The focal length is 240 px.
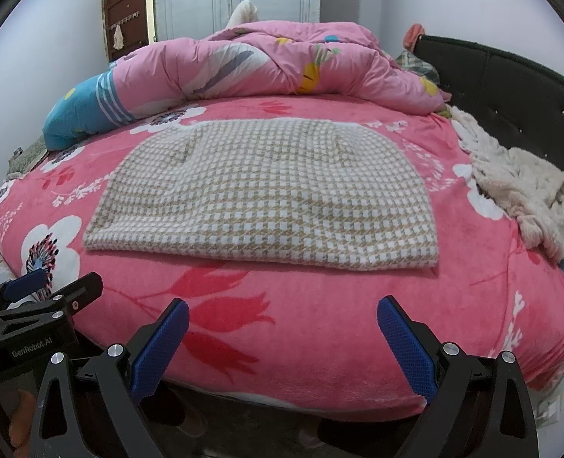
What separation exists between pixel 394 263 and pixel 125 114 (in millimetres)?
882

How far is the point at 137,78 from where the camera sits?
0.543m

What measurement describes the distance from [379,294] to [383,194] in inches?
4.78

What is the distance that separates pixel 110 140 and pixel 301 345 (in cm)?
77.2

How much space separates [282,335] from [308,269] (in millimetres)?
71

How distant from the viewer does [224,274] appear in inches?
9.14

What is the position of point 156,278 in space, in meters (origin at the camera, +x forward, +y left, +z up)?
(0.227, 0.137, -0.053)

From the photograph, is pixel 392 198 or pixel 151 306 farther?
pixel 392 198

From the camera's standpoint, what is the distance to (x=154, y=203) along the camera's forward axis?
28.1cm

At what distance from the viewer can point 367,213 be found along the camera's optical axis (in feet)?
0.824

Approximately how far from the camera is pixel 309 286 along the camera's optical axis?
0.726 feet

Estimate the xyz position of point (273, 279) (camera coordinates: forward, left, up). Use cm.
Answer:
(22.9, 0.8, -4.9)

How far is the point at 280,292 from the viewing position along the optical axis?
21.9cm

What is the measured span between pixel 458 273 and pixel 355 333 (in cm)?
15.1

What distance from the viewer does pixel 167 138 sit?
374 millimetres

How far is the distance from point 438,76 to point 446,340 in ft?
4.293

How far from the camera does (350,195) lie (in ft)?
0.858

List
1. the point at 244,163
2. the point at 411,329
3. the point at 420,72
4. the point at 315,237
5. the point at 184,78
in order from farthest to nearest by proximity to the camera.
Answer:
the point at 420,72
the point at 184,78
the point at 244,163
the point at 315,237
the point at 411,329

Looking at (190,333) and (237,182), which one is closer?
(190,333)

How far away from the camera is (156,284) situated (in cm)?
22.3

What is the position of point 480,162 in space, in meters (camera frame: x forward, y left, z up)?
(0.367, -0.433, 0.151)

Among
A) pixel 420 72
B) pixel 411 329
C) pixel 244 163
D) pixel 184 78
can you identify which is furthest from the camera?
pixel 420 72

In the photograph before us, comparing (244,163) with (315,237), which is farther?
(244,163)
